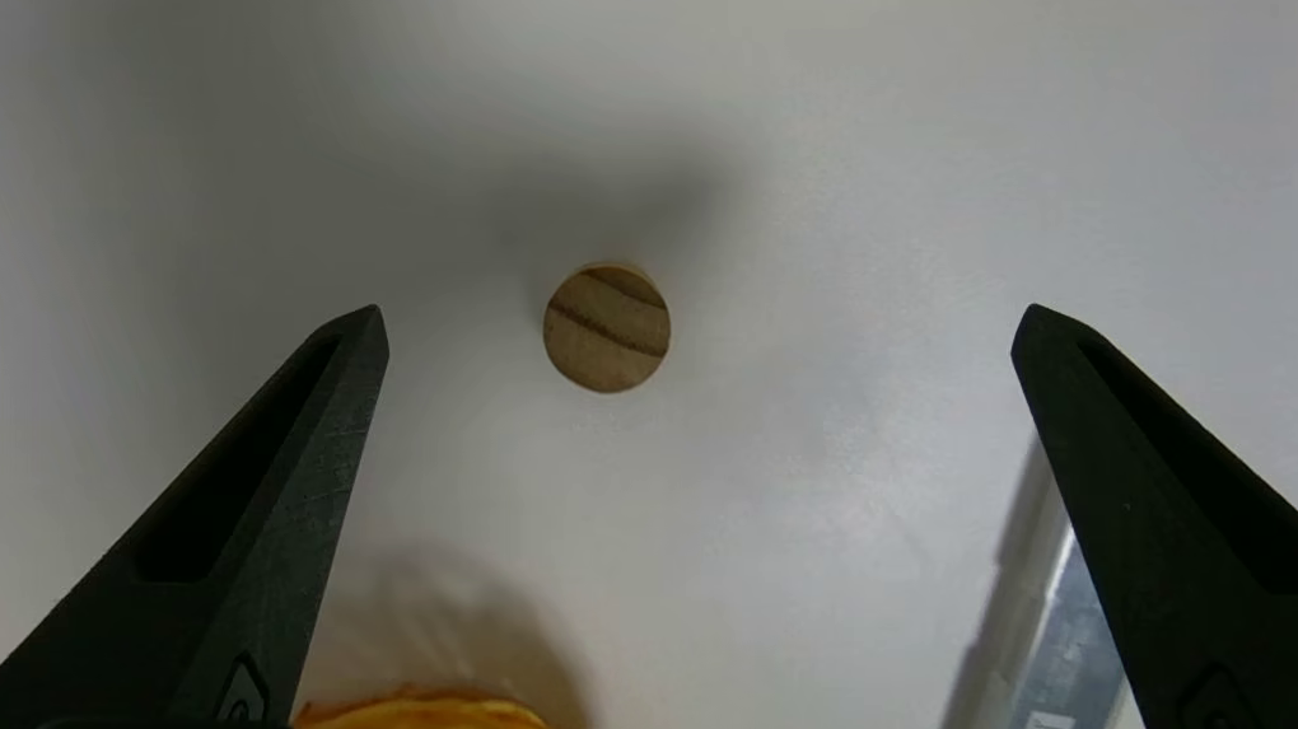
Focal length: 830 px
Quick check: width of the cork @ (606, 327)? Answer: 32 millimetres
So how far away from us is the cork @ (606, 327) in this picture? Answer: 207 millimetres
